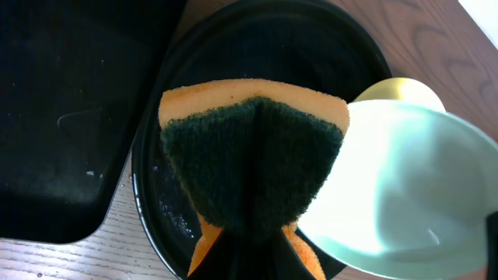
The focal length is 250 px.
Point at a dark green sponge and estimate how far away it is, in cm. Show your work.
Position in the image: (251, 150)
Edges: (163, 129), (316, 192)
Size in pixels = √((316 - 163)² + (192 - 129)²) = 165 px
Real size ≈ 4.5 cm
Depth = focal length · real size / size in pixels = 250 · 4.5 / 165 = 6.8 cm
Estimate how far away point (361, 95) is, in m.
0.332
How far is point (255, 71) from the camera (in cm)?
27.8
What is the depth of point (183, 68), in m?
0.240
